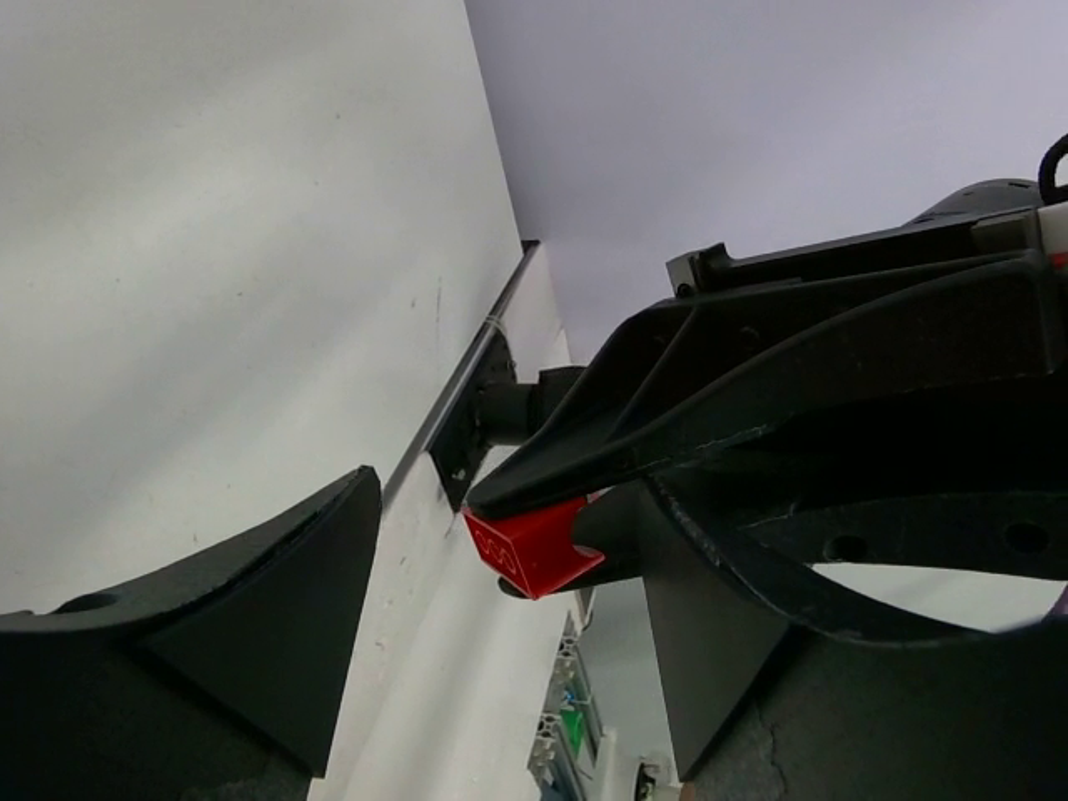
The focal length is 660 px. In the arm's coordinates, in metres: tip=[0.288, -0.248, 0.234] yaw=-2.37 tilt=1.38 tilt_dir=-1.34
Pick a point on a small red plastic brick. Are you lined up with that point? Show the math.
Small red plastic brick: pixel (528, 549)
Where the gripper would land if lowered vertically: (505, 482)
Gap right in the picture: about -0.008 m, after correcting for the viewing angle (in raw pixels, the point is right of the landing spot)
Gap up in the picture: about -0.014 m
Picture right, in the arm's axes = (cos(yaw), sin(yaw)) = (cos(-2.37), sin(-2.37)) = (-0.717, -0.697)
Picture up, in the arm's axes = (-sin(yaw), cos(yaw)) = (0.697, -0.717)
Move = gap right * picture right + gap up * picture up = -0.008 * (-0.717, -0.697) + (-0.014) * (0.697, -0.717) = (-0.004, 0.016) m
Target = tip + move = (0.288, -0.248) + (-0.004, 0.016) = (0.284, -0.232) m
Distance to move = sqrt((-0.004)^2 + 0.016^2) = 0.016 m
Lined up (within 0.02 m)? 0.016 < 0.02, so yes
